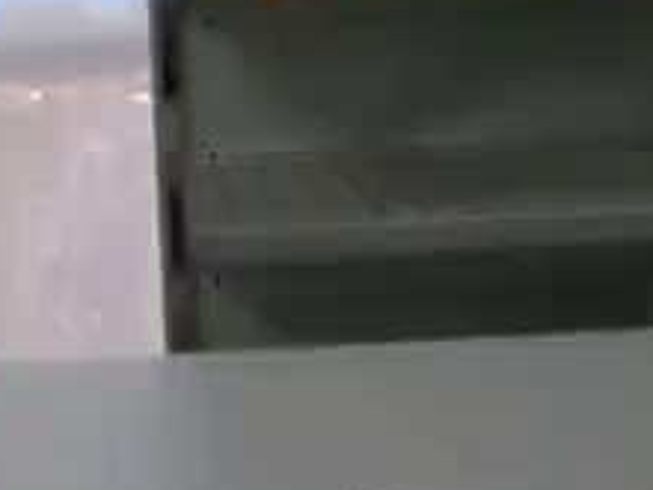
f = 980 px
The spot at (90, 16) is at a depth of 1.63 metres.
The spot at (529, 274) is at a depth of 1.63 metres.
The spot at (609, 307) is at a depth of 1.67 metres.
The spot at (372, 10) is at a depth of 1.50 metres.
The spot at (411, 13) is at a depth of 1.51 metres.
